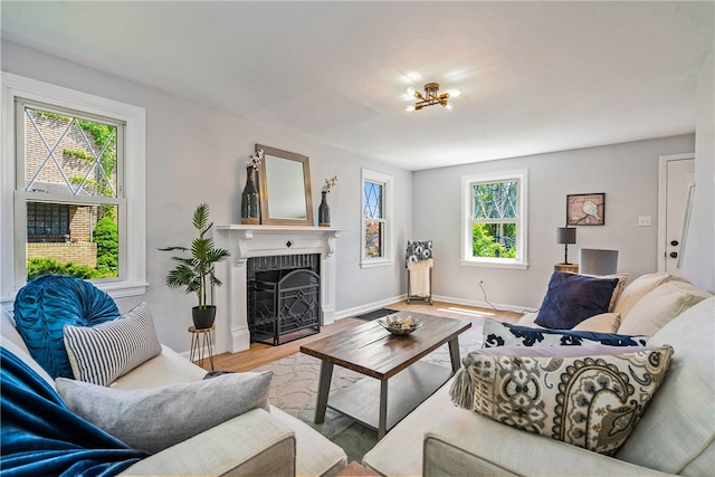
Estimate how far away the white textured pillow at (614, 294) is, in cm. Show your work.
Edges: (578, 274), (627, 274)
Real span ~ 34.4 cm
Span in pixels = 627 - 578 = 49 px
Focal length ~ 320 px
Distance from the camera = focal length * real span / span in pixels = 320 * 34.4 / 49 = 224.7 cm
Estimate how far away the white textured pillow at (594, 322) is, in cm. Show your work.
Edges: (572, 328), (618, 328)
Real span ~ 26.6 cm
Span in pixels = 618 - 572 = 46 px
Distance from the camera = focal length * real span / span in pixels = 320 * 26.6 / 46 = 185.0 cm
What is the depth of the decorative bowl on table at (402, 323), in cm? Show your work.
Edges: (377, 321), (422, 325)
Real span ~ 30.2 cm
Span in pixels = sqrt((422 - 377)**2 + (325 - 321)**2) = 45 px
Distance from the camera = focal length * real span / span in pixels = 320 * 30.2 / 45 = 214.8 cm
